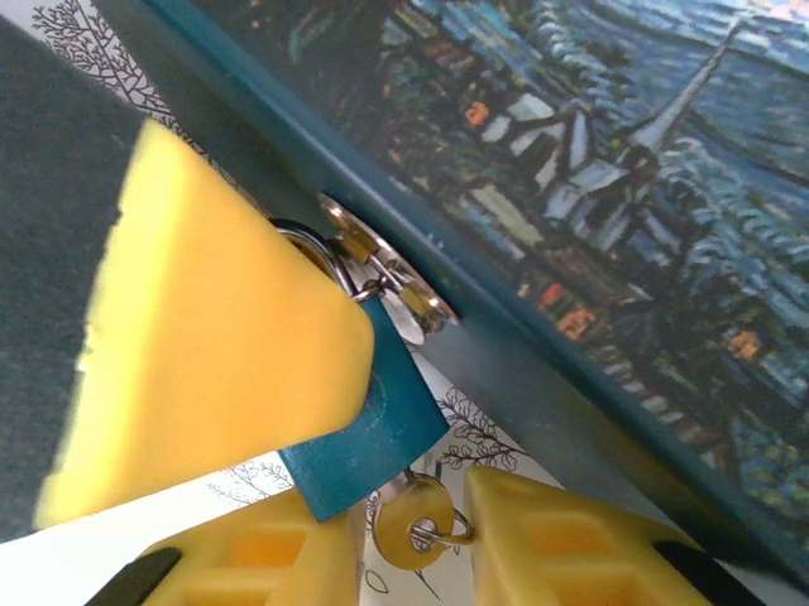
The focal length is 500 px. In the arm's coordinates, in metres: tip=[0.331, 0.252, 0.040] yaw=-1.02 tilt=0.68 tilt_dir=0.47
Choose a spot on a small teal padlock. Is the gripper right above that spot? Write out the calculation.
Small teal padlock: pixel (338, 467)
Where the gripper would land: (414, 490)
Gap right in the picture: about -0.012 m
Gap up in the picture: about 0.006 m
Picture right, in the arm's axes = (cos(yaw), sin(yaw)) = (cos(-1.02), sin(-1.02)) = (0.523, -0.852)
Picture up, in the arm's axes = (-sin(yaw), cos(yaw)) = (0.852, 0.523)
Move = gap right * picture right + gap up * picture up = -0.012 * (0.523, -0.852) + 0.006 * (0.852, 0.523) = (-0.001, 0.013) m
Target = tip + move = (0.331, 0.252) + (-0.001, 0.013) = (0.330, 0.265) m
Distance to move = sqrt((-0.001)^2 + 0.013^2) = 0.013 m
Lined up (within 0.02 m)? 0.013 < 0.02, so yes
